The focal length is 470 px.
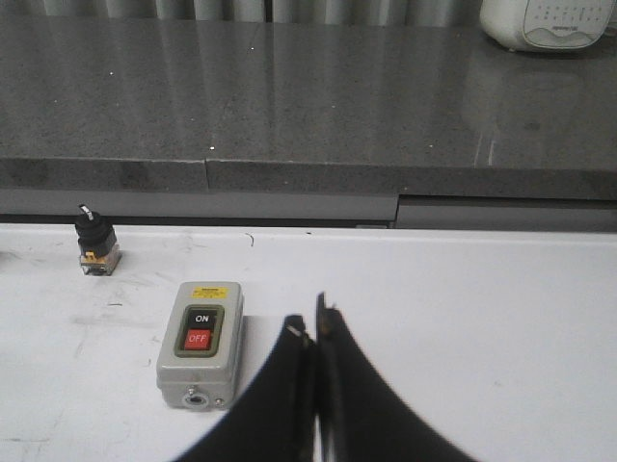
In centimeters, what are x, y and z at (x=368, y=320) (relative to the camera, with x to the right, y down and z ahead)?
(6.2, 9.9, 46.5)

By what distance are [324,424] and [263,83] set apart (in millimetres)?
680

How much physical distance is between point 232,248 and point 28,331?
0.213 m

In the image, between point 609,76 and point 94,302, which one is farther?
point 609,76

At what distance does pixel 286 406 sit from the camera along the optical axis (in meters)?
0.073

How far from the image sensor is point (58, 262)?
20.54 inches

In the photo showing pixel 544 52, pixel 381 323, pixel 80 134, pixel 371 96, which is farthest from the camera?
pixel 544 52

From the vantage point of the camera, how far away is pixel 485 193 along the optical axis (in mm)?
545

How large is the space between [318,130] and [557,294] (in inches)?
12.80

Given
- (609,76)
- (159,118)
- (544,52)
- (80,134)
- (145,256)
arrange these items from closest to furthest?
(145,256) < (80,134) < (159,118) < (609,76) < (544,52)

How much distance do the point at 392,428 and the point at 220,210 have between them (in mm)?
527

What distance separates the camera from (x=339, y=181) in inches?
21.13

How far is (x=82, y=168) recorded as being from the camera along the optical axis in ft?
1.730

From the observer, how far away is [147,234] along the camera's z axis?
56.5cm

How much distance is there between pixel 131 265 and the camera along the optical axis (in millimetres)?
521

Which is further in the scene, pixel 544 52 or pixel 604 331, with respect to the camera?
pixel 544 52

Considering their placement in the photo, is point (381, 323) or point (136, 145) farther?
point (136, 145)

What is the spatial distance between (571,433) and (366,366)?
1.237 ft

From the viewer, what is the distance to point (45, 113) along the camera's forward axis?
0.612m

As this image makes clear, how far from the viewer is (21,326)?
1.472ft

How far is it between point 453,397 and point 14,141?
53.4cm

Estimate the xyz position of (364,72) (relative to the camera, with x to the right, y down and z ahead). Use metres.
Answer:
(0.096, -0.239, 0.771)

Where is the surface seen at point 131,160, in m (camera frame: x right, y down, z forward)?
(-0.190, -0.065, 0.521)
